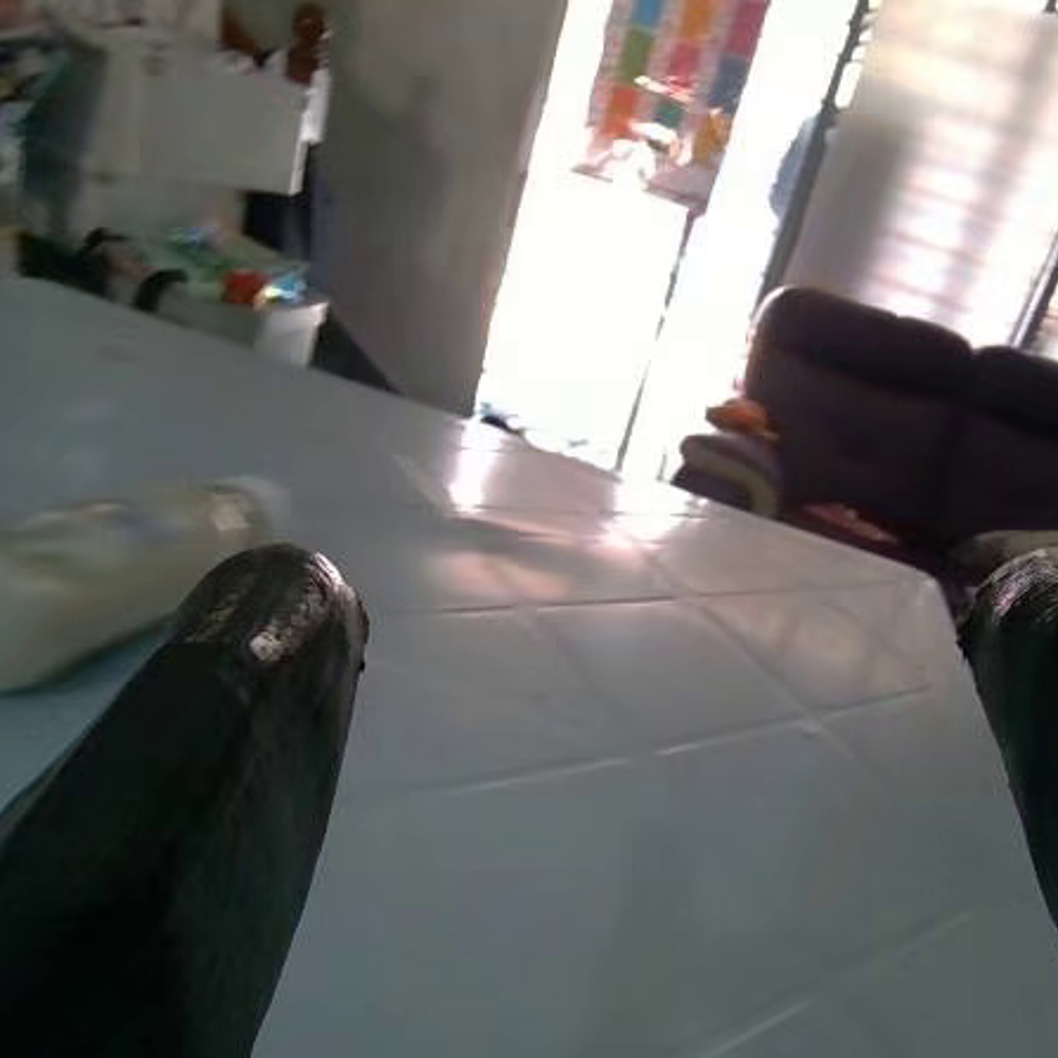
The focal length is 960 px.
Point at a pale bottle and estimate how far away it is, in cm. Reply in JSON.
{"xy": [50, 578], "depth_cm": 24.9}
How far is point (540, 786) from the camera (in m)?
0.284
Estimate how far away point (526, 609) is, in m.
0.407
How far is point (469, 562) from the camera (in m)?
0.442
